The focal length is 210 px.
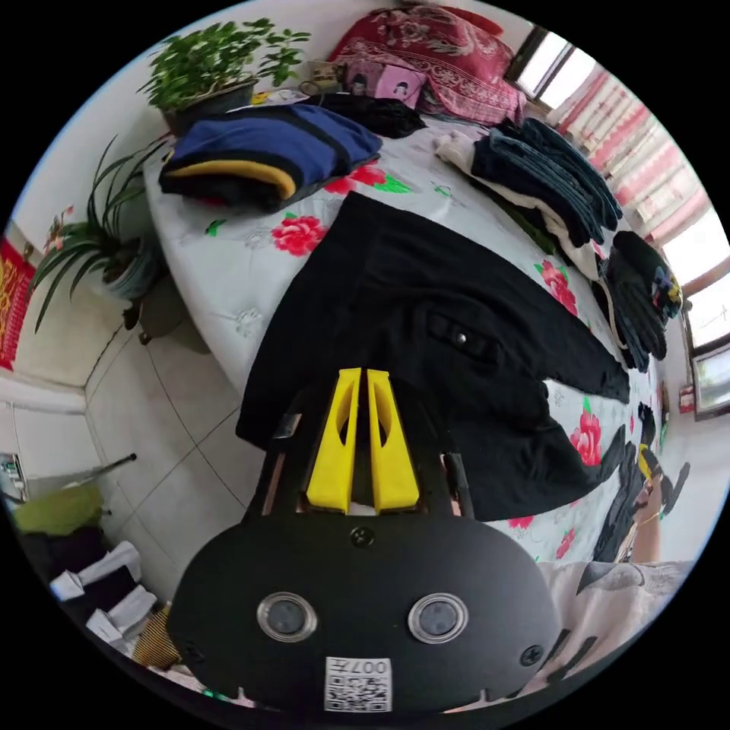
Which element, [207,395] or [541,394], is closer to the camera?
[541,394]

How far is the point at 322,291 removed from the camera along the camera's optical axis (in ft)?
0.78

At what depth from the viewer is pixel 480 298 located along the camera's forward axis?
29.6cm

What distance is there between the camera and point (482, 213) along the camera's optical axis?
0.36 m

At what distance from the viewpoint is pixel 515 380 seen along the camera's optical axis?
0.852 feet

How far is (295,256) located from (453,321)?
0.755 ft

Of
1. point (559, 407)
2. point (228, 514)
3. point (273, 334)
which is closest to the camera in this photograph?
point (273, 334)

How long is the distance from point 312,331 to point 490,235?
415 millimetres

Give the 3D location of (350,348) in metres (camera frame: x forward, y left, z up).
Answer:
(0.231, 0.022, 0.025)

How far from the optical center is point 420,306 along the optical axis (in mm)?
261

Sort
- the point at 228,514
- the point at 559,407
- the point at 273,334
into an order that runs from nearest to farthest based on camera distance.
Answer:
1. the point at 273,334
2. the point at 559,407
3. the point at 228,514

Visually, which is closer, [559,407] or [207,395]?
[559,407]

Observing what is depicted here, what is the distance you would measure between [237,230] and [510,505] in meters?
0.59

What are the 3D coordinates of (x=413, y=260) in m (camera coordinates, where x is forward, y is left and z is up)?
(0.285, -0.063, 0.163)

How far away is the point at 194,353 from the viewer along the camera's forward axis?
39.97 inches

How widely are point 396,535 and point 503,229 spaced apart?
1.902 feet

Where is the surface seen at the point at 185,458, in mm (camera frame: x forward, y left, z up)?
(901, 1071, -506)

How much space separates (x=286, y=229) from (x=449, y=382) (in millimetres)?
315

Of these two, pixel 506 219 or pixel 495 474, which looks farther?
pixel 506 219

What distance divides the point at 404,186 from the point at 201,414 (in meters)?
1.36

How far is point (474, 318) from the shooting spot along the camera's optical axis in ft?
0.90

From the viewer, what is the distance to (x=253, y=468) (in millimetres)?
982

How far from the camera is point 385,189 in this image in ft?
1.03
